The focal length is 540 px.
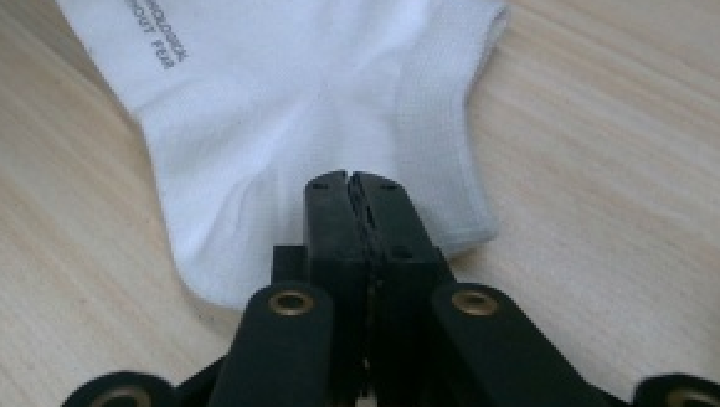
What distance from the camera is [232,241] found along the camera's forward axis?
0.10 metres

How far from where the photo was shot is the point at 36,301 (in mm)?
112

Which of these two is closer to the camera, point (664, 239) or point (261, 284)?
point (261, 284)

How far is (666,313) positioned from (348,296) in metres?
0.07

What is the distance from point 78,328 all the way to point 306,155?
0.06 metres

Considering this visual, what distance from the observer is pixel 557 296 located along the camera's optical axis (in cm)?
11.2

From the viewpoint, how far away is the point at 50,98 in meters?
0.13

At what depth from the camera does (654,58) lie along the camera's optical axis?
0.13m

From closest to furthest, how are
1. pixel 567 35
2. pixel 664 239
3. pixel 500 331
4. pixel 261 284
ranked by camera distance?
1. pixel 500 331
2. pixel 261 284
3. pixel 664 239
4. pixel 567 35

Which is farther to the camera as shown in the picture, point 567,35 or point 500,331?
point 567,35

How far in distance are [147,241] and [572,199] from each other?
92 mm

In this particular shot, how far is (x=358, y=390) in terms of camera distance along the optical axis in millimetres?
80

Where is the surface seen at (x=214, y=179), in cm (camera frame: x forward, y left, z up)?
(10.3, 2.8, 0.5)

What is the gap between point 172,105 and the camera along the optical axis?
0.369ft

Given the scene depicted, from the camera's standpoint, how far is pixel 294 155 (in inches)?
4.03

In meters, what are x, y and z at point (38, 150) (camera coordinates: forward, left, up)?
(0.128, 0.081, 0.013)

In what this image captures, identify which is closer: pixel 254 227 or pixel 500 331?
pixel 500 331

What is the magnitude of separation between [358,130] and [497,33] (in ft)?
0.14

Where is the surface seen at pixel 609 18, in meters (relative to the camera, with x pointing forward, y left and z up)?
(0.139, -0.062, 0.046)

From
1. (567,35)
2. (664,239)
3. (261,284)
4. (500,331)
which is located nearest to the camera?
(500,331)

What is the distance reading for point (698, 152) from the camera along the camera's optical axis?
0.12m

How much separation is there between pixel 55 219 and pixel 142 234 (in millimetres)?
23

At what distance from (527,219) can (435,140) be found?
31 mm
